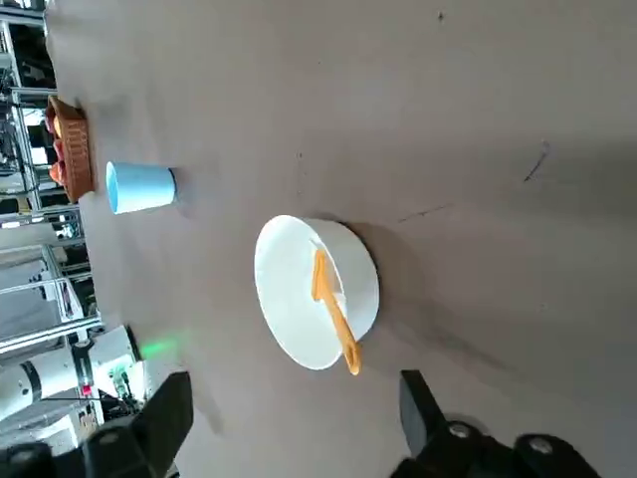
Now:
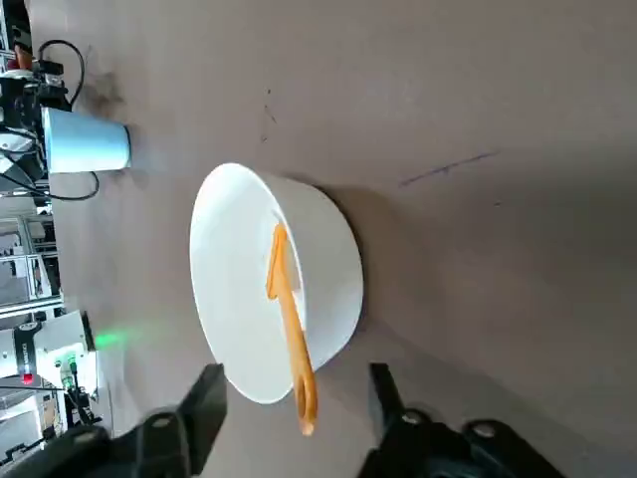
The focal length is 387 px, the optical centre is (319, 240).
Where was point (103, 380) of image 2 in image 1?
[150, 387]
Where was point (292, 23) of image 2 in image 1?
[314, 111]
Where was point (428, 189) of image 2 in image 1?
[414, 225]
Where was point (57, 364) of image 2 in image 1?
[110, 375]
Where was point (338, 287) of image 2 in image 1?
[363, 290]
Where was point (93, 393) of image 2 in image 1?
[141, 399]
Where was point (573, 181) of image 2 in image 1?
[490, 222]
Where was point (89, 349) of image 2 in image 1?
[136, 359]
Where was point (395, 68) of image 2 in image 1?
[387, 150]
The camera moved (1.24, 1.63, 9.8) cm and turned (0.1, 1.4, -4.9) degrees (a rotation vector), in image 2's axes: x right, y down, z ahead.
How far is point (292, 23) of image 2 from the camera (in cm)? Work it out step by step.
Match in image 1: (314, 111)
Lens distortion: small
Corrected for the turn = (314, 111) rotated by (-0.1, -1.4, 4.9) degrees = (316, 111)
Parallax in y = 111 - 23 = 88 px
Pixels from centre = 111 - 240 = -129 px
Depth = (focal length × move down - pixels from centre × move ahead) / parallax = (387 × 1.63 - (-129) × 9.8) / 88 = (630.81 - (-1264.2)) / 88 = 1895.01 / 88 = 21.5 cm
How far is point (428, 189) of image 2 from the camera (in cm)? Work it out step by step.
Match in image 1: (414, 225)
Lens distortion: small
Corrected for the turn = (414, 225) rotated by (-0.1, -1.4, 4.9) degrees = (405, 233)
Parallax in y = 233 - 189 = 44 px
Pixels from centre = 233 - 240 = -7 px
Depth = (focal length × move down - pixels from centre × move ahead) / parallax = (387 × 1.63 - (-7) × 9.8) / 44 = (630.81 - (-68.6)) / 44 = 699.41 / 44 = 15.9 cm
